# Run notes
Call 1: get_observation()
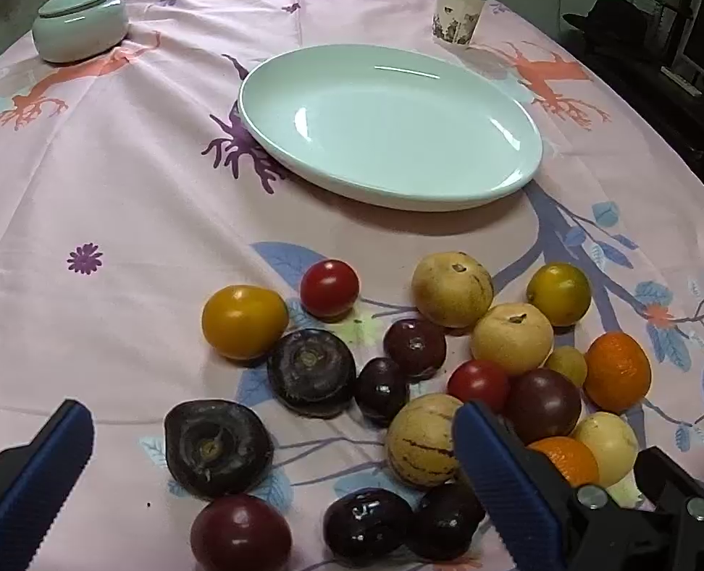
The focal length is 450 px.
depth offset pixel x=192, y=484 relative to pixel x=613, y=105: -0.31 m.
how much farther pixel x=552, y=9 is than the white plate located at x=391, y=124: 0.78 m.
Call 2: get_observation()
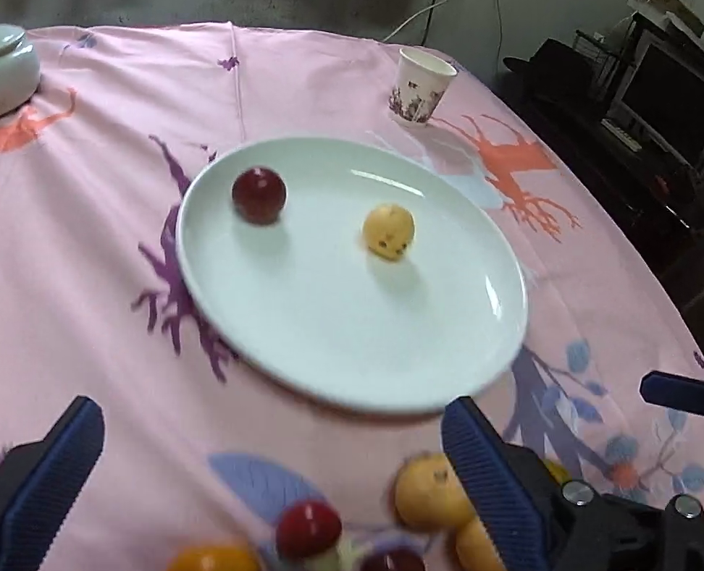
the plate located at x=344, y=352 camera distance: 0.27 m.
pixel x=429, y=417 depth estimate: 0.27 m.
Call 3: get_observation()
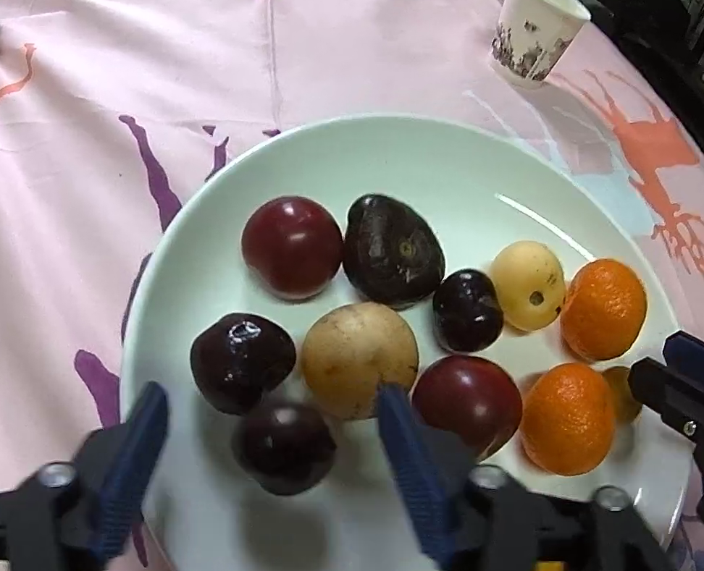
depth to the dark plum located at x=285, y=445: 0.12 m.
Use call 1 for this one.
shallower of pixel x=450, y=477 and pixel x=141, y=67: Pixel x=450, y=477.
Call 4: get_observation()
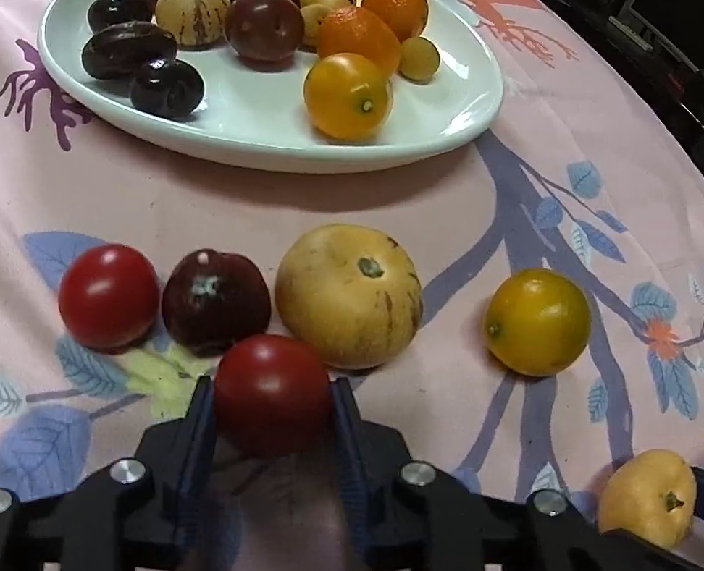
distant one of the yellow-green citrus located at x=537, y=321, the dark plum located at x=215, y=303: The yellow-green citrus.
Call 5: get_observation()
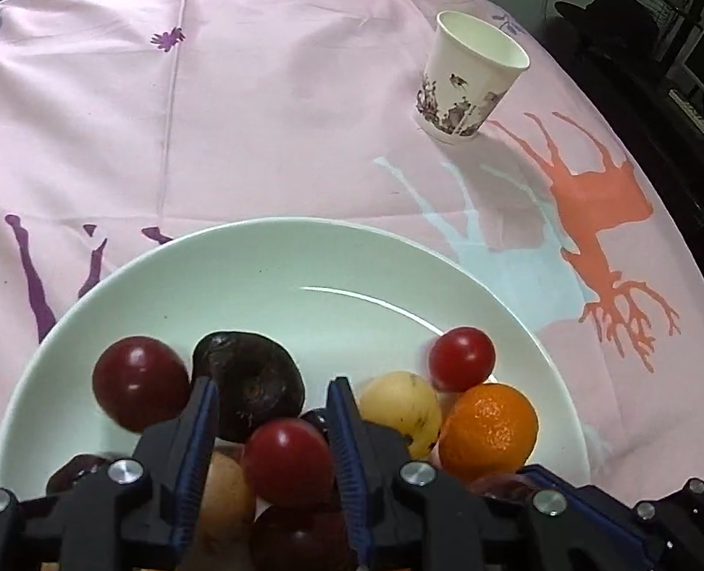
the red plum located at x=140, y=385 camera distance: 0.15 m.
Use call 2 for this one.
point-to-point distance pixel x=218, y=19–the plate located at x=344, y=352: 1.05 m.
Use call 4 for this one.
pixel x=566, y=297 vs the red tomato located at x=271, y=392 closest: The red tomato located at x=271, y=392.
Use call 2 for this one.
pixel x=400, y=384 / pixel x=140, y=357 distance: 0.16 m.
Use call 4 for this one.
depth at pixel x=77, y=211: 0.14 m.
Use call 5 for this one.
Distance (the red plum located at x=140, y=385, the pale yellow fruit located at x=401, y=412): 0.10 m.
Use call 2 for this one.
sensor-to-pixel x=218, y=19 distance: 0.96 m.
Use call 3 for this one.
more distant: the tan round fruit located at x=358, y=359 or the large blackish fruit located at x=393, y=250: The large blackish fruit.
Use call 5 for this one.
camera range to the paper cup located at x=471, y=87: 0.27 m.
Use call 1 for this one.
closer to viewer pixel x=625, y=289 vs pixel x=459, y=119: Pixel x=625, y=289.
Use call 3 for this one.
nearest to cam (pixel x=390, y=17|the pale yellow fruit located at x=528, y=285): The pale yellow fruit located at x=528, y=285.
